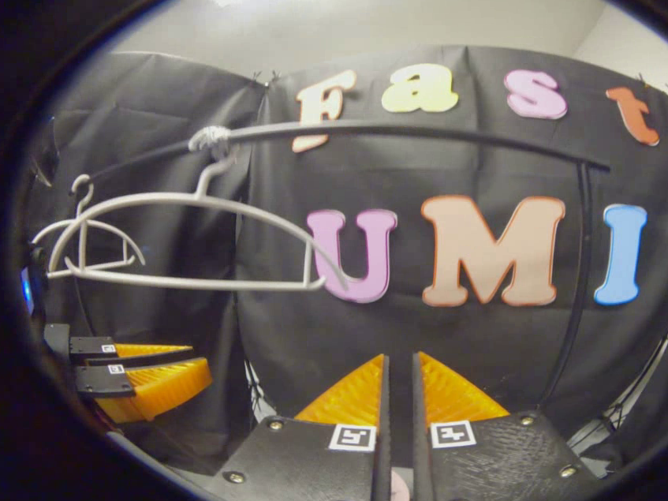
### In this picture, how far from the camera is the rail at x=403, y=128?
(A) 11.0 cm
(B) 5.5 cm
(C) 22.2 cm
C

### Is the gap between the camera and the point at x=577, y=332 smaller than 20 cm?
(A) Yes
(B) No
B

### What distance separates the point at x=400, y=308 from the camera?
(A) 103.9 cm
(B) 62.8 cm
B

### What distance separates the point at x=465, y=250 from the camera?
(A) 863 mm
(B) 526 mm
B

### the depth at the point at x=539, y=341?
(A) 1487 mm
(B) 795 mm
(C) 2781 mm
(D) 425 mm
D

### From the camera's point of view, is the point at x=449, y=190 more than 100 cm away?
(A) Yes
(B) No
B

